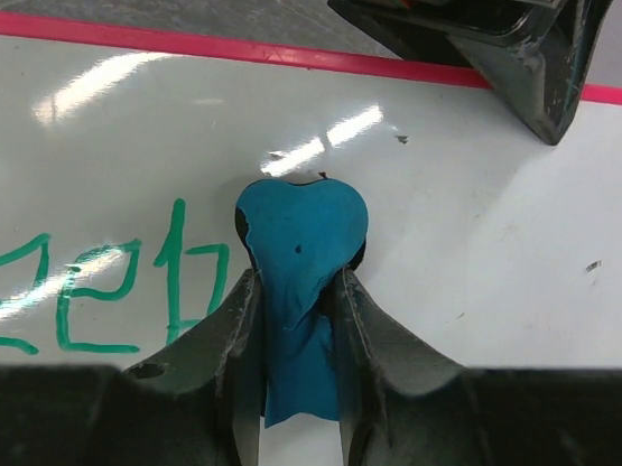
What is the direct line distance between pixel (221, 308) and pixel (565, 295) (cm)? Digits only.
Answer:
13.3
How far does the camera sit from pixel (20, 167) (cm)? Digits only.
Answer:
13.4
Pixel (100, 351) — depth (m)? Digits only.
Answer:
0.155
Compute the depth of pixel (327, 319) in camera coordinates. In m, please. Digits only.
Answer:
0.131
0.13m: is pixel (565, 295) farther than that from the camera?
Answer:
Yes
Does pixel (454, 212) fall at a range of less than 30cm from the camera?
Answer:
Yes
